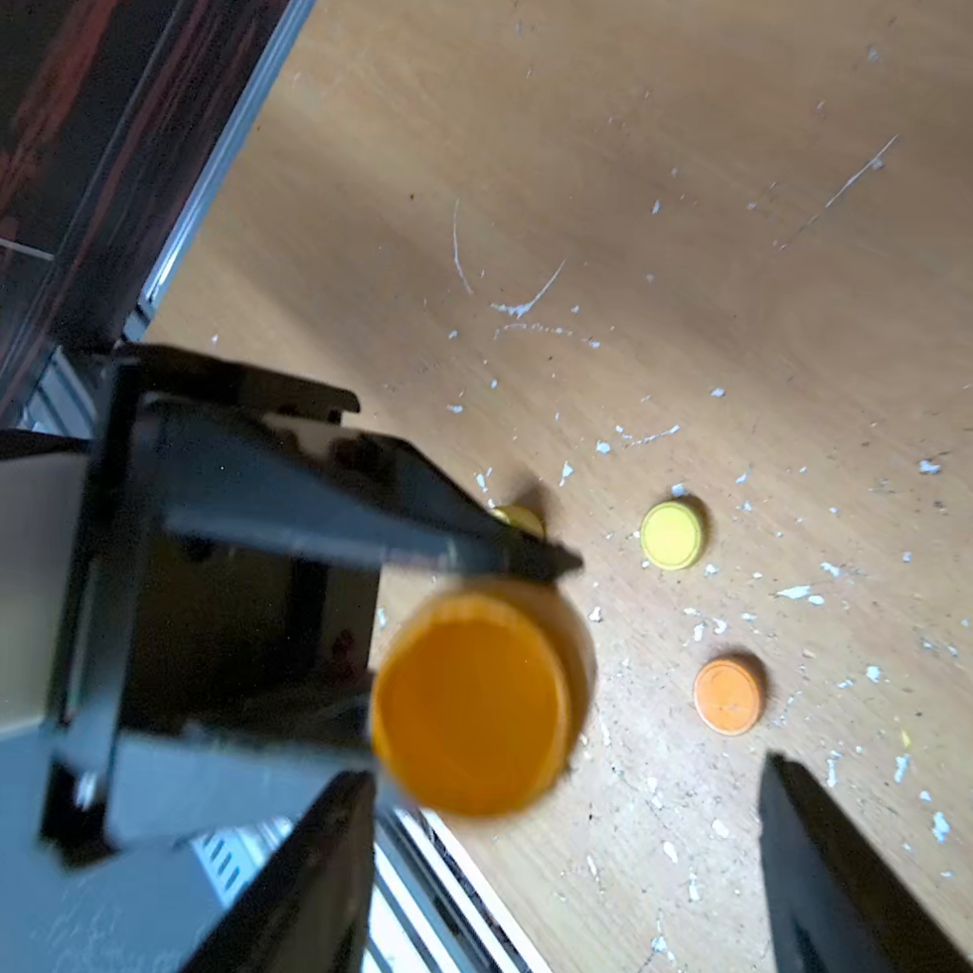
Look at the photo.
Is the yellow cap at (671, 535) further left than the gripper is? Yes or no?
No

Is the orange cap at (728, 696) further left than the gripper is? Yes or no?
No

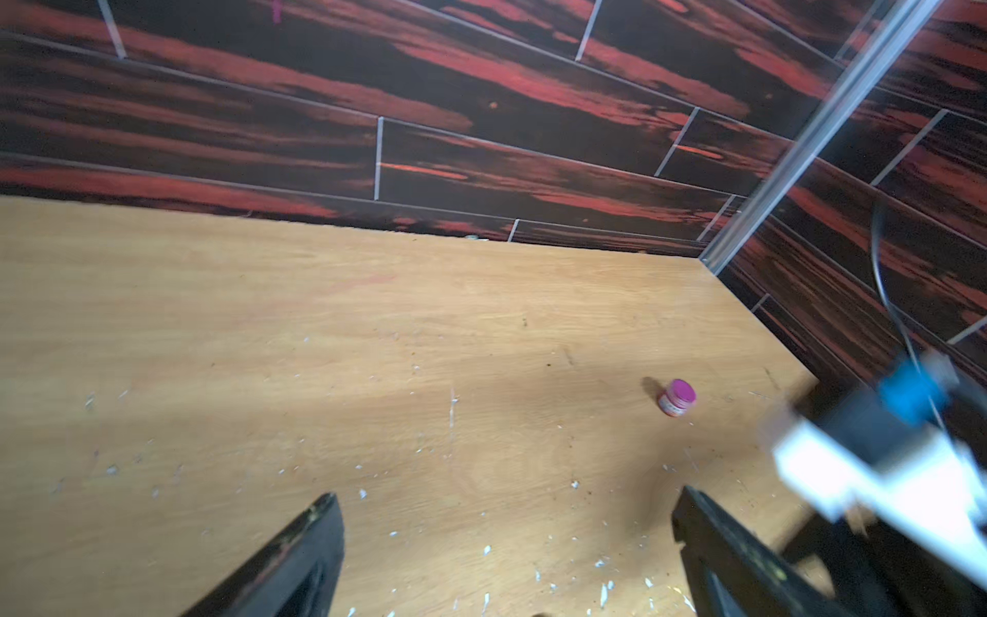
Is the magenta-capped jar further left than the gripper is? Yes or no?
No

